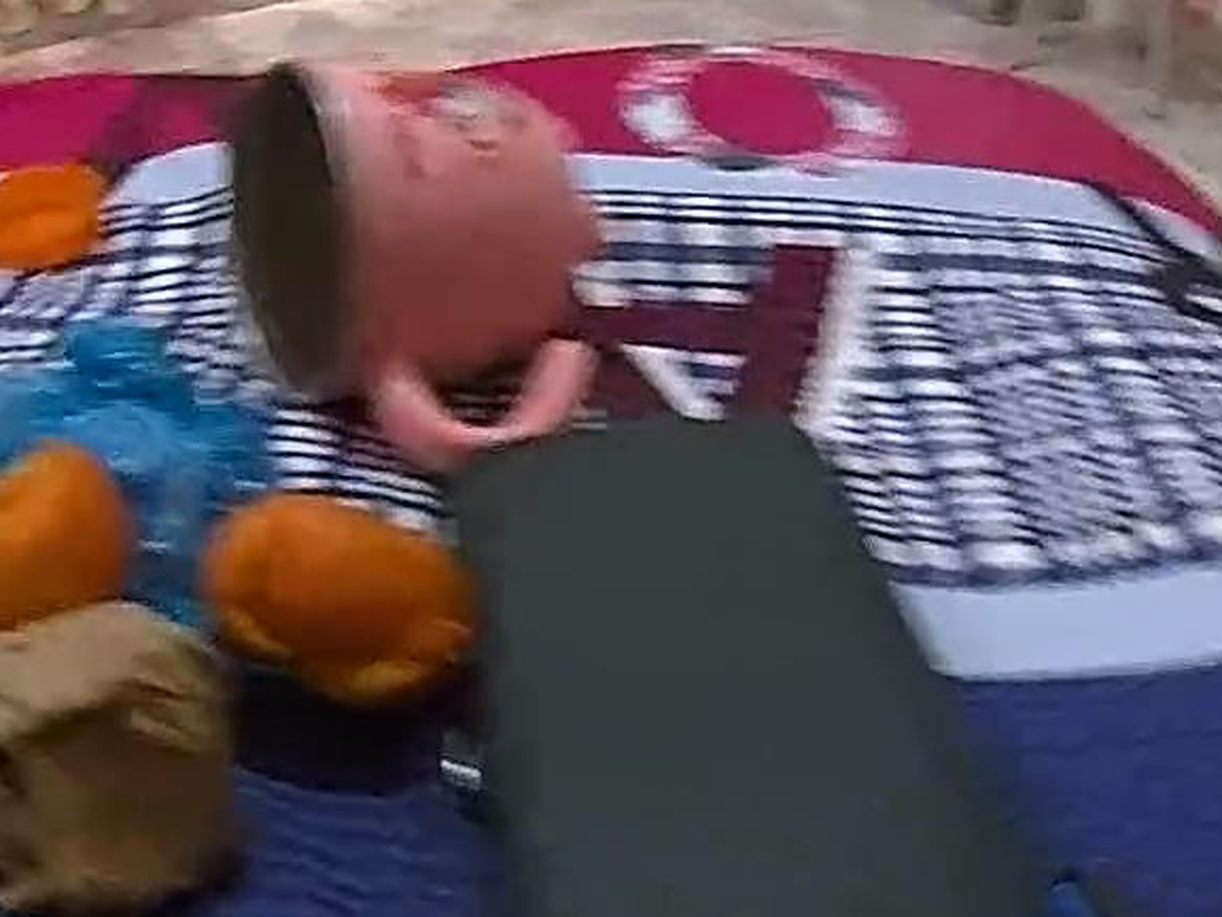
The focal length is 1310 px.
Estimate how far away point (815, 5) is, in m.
2.381
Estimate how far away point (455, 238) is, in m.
0.270
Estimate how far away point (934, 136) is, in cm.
38.3
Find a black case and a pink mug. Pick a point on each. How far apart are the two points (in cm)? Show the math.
Black case: pixel (771, 890), depth ≈ 17.9 cm
Pink mug: pixel (416, 228), depth ≈ 26.4 cm
Gap in the image plane ≈ 12.5 cm
Depth gap = 26.4 − 17.9 = 8.5 cm
Total distance = √(gap in the image plane² + depth gap²) = √(12.5² + 8.5²) = 15.1 cm
